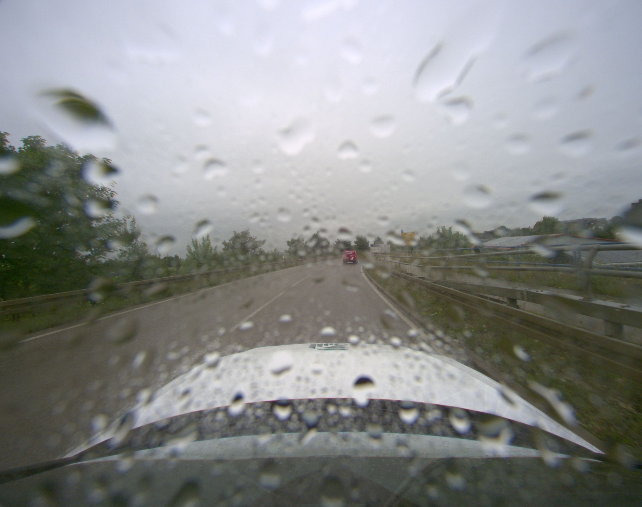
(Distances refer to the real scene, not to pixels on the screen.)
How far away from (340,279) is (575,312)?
11.2 m

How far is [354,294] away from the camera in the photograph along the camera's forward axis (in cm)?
884

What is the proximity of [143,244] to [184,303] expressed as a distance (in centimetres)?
984

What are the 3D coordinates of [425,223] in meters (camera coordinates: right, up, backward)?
(28.58, 7.99, -68.78)

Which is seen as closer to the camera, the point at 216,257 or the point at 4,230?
the point at 4,230

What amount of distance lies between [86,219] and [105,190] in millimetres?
1566

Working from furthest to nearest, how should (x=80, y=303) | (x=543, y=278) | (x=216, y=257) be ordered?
(x=216, y=257), (x=543, y=278), (x=80, y=303)

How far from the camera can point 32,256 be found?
7771 millimetres

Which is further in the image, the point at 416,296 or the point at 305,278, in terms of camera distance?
the point at 305,278

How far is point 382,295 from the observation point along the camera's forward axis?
846cm

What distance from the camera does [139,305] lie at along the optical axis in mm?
7670

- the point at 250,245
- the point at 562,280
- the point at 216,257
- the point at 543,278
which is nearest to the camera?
the point at 562,280

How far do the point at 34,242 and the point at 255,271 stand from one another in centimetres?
1204

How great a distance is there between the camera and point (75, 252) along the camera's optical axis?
900cm

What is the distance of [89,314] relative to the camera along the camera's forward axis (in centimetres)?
608

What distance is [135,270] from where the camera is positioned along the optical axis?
47.4ft

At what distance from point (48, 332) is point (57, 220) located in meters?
5.69

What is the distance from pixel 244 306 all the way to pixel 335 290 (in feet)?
13.4

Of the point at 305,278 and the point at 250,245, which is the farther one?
the point at 250,245

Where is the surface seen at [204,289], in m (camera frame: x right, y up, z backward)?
(-5.41, -1.65, -10.77)

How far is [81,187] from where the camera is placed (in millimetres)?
7863

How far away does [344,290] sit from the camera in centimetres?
974

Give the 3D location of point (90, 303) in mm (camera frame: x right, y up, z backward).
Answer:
(-6078, -1317, -6210)
